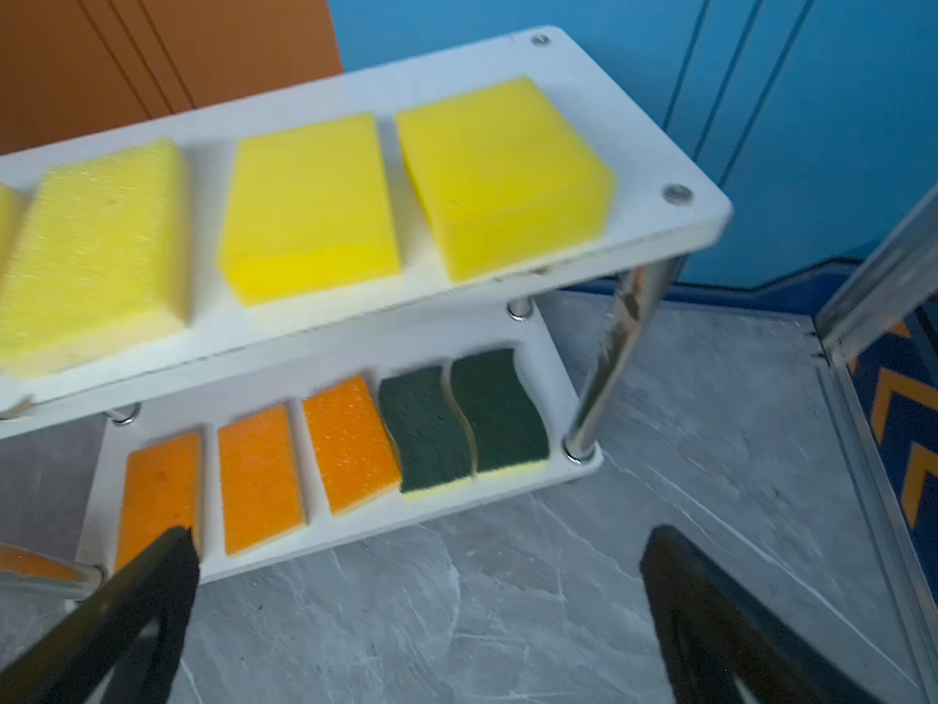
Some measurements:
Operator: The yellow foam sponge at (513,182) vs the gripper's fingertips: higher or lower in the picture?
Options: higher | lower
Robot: higher
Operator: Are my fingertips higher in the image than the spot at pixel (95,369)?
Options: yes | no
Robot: no
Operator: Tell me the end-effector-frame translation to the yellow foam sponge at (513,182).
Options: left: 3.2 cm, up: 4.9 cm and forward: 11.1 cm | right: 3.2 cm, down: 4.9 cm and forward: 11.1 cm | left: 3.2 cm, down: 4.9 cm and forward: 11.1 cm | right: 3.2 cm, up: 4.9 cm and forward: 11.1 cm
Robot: right: 3.2 cm, up: 4.9 cm and forward: 11.1 cm
